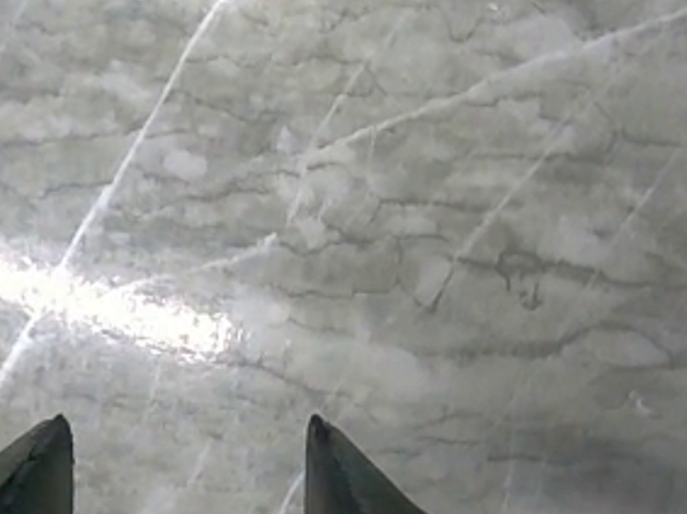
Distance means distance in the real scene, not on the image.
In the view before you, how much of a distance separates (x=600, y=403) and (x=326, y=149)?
0.081 metres

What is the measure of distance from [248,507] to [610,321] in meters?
0.093

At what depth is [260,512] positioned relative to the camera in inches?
8.88

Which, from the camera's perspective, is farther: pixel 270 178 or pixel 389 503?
pixel 270 178

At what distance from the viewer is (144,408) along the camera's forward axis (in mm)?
226

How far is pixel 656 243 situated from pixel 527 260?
26 mm

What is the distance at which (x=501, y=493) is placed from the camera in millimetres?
217

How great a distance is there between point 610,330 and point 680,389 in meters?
0.019

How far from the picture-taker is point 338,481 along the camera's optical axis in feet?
0.374

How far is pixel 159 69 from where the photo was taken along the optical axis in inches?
8.46

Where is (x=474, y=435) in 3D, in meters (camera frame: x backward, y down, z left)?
(-0.217, 0.040, -0.029)

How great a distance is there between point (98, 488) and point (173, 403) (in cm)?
3.1

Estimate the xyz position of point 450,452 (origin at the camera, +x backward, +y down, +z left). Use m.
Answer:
(-0.218, 0.044, -0.024)

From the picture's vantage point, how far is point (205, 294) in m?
0.220

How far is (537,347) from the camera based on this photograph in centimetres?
21.2

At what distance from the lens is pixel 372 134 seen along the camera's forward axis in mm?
211

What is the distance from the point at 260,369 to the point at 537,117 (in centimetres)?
8.2

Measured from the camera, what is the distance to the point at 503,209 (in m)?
0.209

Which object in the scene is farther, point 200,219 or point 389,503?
point 200,219

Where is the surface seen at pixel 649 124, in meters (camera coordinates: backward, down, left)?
(-0.204, -0.026, -0.061)

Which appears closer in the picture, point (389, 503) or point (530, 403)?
point (389, 503)
